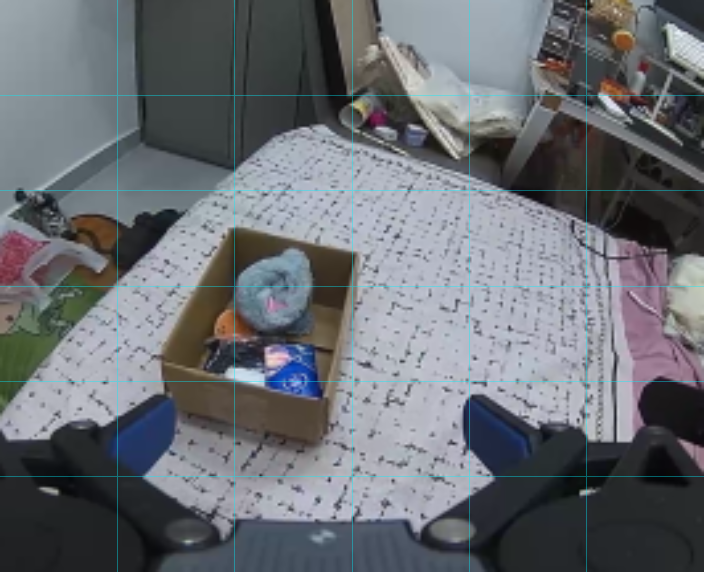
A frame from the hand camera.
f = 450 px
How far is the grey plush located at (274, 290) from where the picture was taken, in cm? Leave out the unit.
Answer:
45.1
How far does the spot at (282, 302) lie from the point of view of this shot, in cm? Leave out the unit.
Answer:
44.9
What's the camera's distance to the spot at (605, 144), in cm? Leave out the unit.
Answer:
98.4
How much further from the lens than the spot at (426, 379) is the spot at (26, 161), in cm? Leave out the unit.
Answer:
62.2
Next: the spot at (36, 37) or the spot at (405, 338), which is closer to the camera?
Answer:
spot at (405, 338)
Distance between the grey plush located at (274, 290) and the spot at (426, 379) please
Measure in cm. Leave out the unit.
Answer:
18.9
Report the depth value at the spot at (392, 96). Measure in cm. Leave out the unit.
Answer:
99.7
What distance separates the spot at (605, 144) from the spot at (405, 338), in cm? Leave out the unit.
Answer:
85.9
